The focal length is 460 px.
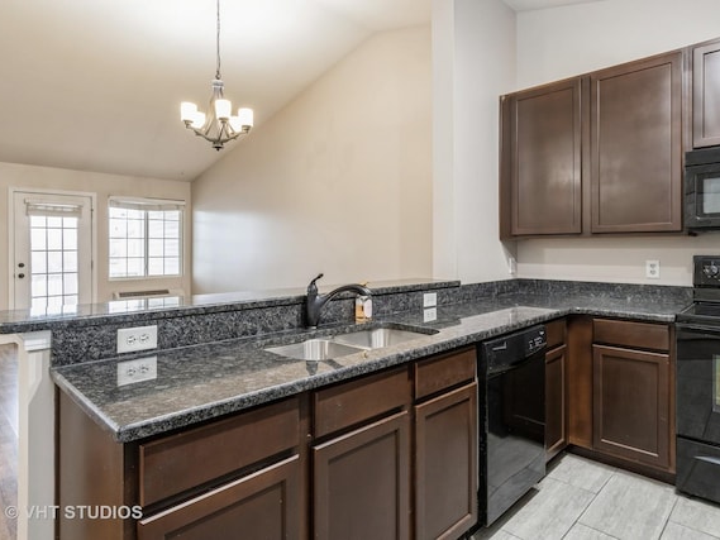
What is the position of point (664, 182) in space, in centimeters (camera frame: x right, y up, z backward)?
(169, 48, -251)

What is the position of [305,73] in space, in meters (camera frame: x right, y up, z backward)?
(-0.57, 2.06, -4.83)

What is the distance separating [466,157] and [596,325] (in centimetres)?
127

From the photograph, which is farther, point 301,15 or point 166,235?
point 166,235

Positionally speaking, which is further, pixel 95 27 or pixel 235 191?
pixel 235 191

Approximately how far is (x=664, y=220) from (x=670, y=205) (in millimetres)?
85

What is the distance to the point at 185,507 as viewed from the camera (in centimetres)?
101

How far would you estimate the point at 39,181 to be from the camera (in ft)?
20.1

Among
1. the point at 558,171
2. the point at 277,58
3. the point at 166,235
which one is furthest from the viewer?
the point at 166,235

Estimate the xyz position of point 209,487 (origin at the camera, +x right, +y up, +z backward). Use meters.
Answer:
(-0.34, -0.50, -1.05)

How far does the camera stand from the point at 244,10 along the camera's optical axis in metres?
3.88

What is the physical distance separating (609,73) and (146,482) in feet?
9.94

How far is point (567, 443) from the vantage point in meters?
2.60

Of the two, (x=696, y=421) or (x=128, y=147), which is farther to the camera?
(x=128, y=147)

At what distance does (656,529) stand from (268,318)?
6.26 feet

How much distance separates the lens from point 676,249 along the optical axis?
271 centimetres

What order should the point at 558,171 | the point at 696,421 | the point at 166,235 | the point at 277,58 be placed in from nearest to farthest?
the point at 696,421 < the point at 558,171 < the point at 277,58 < the point at 166,235

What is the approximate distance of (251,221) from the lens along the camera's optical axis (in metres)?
5.91

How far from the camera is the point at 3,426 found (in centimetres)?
319

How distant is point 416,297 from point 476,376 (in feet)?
2.43

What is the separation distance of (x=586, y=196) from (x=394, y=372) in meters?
1.98

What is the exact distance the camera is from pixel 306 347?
1.86 m

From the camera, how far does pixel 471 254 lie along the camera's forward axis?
299 cm
